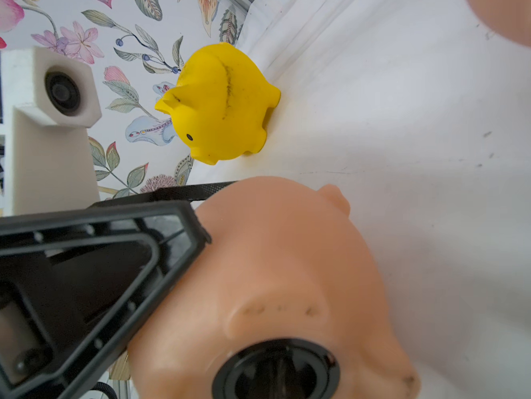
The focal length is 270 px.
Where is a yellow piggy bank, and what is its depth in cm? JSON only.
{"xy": [219, 103], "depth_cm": 25.5}
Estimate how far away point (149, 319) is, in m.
0.085
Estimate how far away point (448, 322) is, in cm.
10.8
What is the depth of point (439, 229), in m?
0.119
